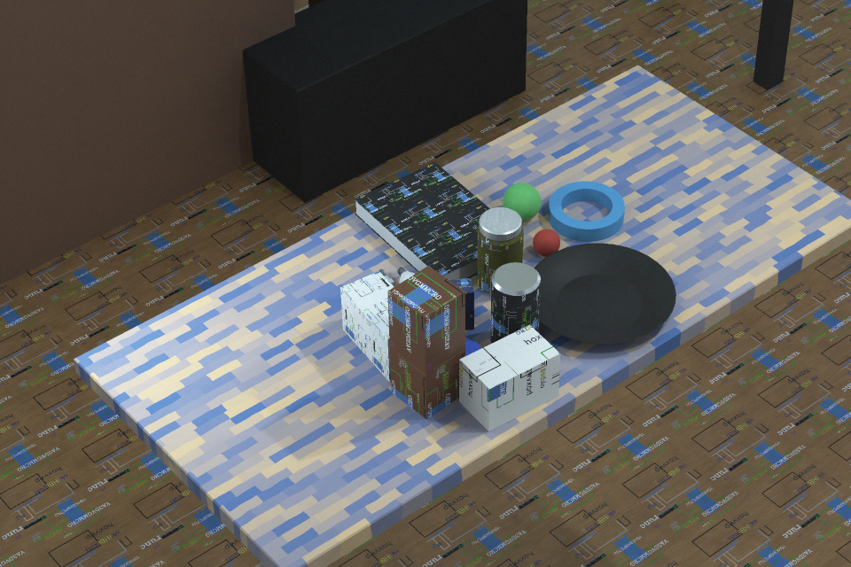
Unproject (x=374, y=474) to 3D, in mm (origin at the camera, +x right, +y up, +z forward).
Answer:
(-66, -246, 2448)

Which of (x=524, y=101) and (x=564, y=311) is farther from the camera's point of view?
(x=524, y=101)

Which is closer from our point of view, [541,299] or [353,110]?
[541,299]

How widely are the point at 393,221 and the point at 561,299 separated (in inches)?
11.05

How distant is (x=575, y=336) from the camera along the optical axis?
2606 millimetres

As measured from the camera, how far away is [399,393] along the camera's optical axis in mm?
2541

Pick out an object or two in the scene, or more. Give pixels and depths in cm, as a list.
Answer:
- ball [546, 242]: 273.3 cm

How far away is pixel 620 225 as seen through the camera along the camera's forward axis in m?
2.802

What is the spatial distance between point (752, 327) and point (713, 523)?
559 millimetres

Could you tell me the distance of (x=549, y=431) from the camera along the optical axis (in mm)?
3786

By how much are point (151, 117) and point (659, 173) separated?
1603mm

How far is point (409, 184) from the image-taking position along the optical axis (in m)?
2.843

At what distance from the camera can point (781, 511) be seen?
362.0 cm

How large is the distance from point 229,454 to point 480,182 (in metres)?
0.654

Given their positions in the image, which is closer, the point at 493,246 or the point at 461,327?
the point at 461,327

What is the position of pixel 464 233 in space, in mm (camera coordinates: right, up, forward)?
(56, 73, 2757)

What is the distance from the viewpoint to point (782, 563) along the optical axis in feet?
11.565

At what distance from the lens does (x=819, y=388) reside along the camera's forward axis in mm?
3865
